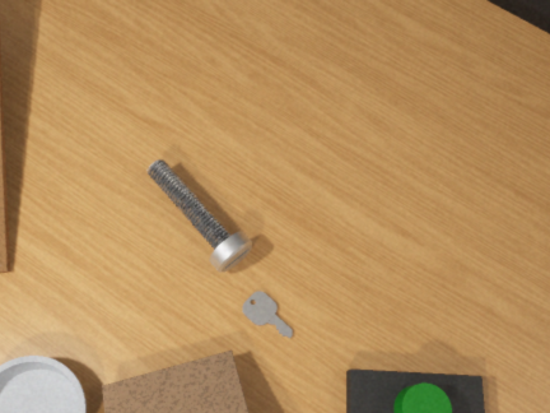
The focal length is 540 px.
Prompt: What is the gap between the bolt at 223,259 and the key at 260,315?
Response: 2.4 cm.

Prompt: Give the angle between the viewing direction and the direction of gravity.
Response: 23 deg.

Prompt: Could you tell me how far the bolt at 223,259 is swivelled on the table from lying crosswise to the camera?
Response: 48 deg.

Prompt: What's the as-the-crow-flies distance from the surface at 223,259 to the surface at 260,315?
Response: 4.7 cm.

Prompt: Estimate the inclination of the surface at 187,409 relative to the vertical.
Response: 70 deg.

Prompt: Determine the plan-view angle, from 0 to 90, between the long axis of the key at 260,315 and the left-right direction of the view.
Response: 42 deg.

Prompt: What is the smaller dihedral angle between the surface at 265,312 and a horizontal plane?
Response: 1 deg.

